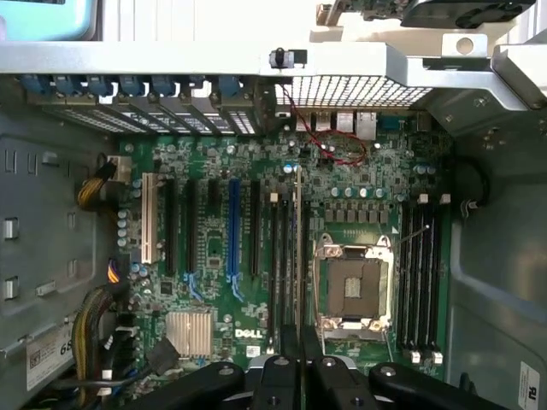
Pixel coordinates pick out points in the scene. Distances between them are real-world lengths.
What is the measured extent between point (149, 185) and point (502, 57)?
0.283 m

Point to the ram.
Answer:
[298, 239]

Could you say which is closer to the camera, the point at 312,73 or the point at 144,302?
the point at 312,73

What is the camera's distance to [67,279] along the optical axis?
0.271 m

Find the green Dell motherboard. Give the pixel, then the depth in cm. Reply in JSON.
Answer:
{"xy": [214, 157], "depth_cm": 33.0}

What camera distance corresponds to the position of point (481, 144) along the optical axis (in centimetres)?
27.3

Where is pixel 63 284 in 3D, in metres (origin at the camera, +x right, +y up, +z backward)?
(-0.167, -0.060, -0.266)

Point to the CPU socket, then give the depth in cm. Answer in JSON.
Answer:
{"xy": [351, 285], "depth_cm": 32.7}

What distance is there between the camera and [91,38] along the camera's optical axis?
0.331m

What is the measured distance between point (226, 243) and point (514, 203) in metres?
0.240

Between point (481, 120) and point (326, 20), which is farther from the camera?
point (326, 20)

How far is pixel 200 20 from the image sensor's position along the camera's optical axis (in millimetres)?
338

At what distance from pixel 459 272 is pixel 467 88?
0.193 m

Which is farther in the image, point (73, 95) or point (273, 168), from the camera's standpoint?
point (273, 168)

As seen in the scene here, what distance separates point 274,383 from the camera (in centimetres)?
9.2

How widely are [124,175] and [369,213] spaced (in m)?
0.237

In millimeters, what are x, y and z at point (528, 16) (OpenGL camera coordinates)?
(251, 189, -327)

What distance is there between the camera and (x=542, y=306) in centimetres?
20.8

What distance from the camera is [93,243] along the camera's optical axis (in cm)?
30.6

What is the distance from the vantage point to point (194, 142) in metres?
0.330
